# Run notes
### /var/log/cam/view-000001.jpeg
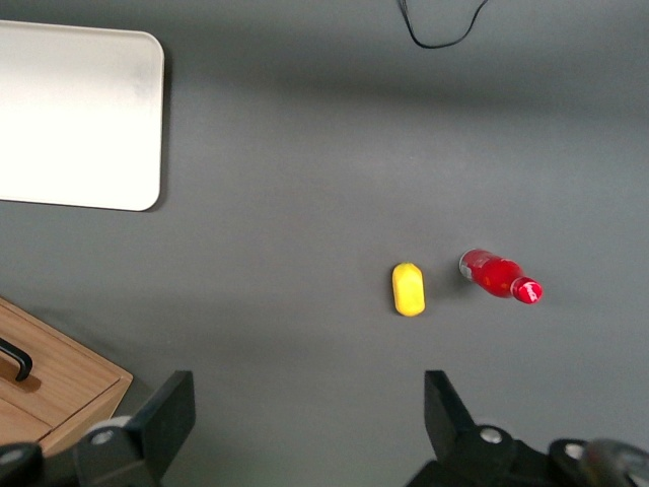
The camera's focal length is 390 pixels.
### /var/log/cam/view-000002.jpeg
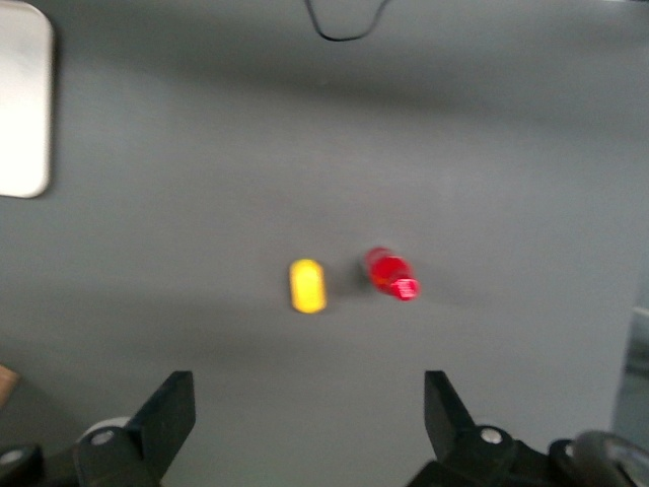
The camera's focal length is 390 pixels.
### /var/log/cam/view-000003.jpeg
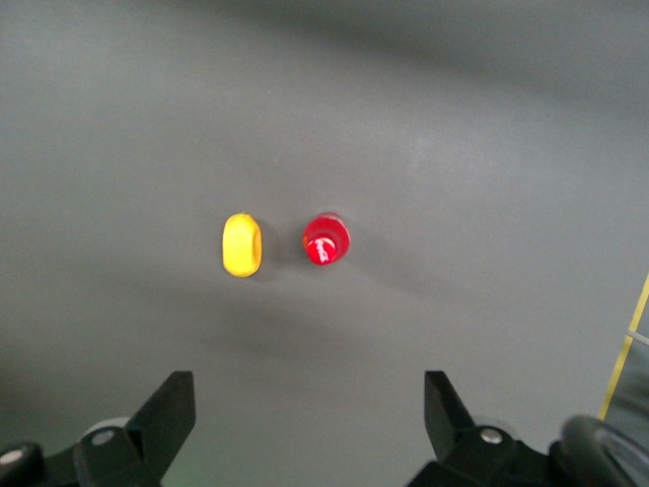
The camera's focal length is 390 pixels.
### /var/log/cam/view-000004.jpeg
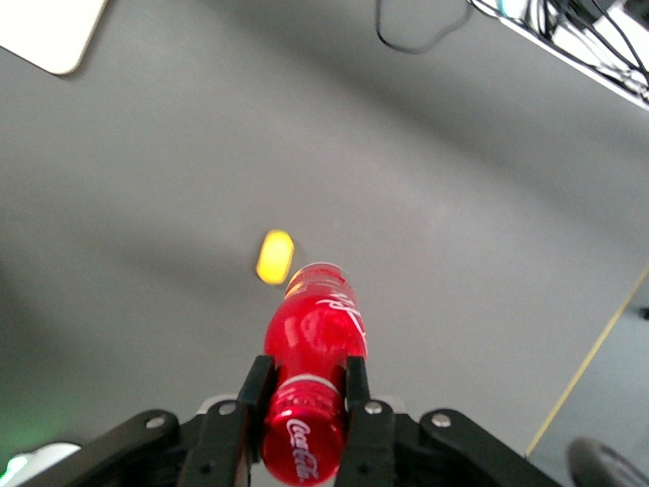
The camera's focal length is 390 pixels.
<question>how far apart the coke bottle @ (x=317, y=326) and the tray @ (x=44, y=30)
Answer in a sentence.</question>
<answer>The distance separating the coke bottle @ (x=317, y=326) and the tray @ (x=44, y=30) is roughly 68.0 centimetres.</answer>
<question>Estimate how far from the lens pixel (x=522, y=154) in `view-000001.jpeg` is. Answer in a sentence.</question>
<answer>Pixel (x=522, y=154) in `view-000001.jpeg` is at a depth of 58.7 centimetres.</answer>
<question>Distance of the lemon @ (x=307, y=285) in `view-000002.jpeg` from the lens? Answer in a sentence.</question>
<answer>The lemon @ (x=307, y=285) in `view-000002.jpeg` has a depth from the camera of 55.4 centimetres.</answer>
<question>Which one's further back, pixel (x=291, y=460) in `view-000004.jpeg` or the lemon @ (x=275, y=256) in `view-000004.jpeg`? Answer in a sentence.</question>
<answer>Of pixel (x=291, y=460) in `view-000004.jpeg` and the lemon @ (x=275, y=256) in `view-000004.jpeg`, the camera is farther from the lemon @ (x=275, y=256) in `view-000004.jpeg`.</answer>
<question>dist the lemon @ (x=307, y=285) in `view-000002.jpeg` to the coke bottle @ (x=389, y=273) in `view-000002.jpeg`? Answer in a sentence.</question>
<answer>Taking depth into account, the lemon @ (x=307, y=285) in `view-000002.jpeg` and the coke bottle @ (x=389, y=273) in `view-000002.jpeg` are 14.1 centimetres apart.</answer>
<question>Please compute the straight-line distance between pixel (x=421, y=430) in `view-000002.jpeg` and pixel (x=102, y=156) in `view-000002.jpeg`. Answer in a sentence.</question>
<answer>From pixel (x=421, y=430) in `view-000002.jpeg` to pixel (x=102, y=156) in `view-000002.jpeg` it is 65.1 centimetres.</answer>
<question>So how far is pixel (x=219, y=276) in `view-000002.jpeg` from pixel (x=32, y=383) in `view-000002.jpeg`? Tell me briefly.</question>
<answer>Straight-line distance, pixel (x=219, y=276) in `view-000002.jpeg` to pixel (x=32, y=383) in `view-000002.jpeg`: 33.5 centimetres.</answer>
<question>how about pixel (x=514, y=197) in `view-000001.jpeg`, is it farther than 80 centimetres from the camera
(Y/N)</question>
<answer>N</answer>
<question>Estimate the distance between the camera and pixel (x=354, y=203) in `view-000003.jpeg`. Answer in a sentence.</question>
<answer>Pixel (x=354, y=203) in `view-000003.jpeg` lies at roughly 51.2 centimetres from the camera.</answer>
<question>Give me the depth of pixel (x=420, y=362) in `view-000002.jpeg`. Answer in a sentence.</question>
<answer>From the lens, pixel (x=420, y=362) in `view-000002.jpeg` is about 62.3 centimetres away.</answer>
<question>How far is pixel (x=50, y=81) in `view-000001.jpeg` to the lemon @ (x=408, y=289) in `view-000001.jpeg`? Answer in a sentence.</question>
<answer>Between pixel (x=50, y=81) in `view-000001.jpeg` and the lemon @ (x=408, y=289) in `view-000001.jpeg`, the distance is 62.5 centimetres.</answer>
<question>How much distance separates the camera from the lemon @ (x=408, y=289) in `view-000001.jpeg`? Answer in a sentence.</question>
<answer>The distance from the camera to the lemon @ (x=408, y=289) in `view-000001.jpeg` is 56.6 centimetres.</answer>
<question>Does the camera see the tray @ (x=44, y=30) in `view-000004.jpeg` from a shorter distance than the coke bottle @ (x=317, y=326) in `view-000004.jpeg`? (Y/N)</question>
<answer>N</answer>
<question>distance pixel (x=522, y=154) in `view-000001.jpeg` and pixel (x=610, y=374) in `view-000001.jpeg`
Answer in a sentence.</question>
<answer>The actual distance between pixel (x=522, y=154) in `view-000001.jpeg` and pixel (x=610, y=374) in `view-000001.jpeg` is close to 38.2 centimetres.</answer>
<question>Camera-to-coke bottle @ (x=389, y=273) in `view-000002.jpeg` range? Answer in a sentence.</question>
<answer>The depth of the coke bottle @ (x=389, y=273) in `view-000002.jpeg` is 45.8 centimetres.</answer>
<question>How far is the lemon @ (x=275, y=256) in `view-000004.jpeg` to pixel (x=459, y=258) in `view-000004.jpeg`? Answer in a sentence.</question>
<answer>The Euclidean distance from the lemon @ (x=275, y=256) in `view-000004.jpeg` to pixel (x=459, y=258) in `view-000004.jpeg` measures 29.0 centimetres.</answer>
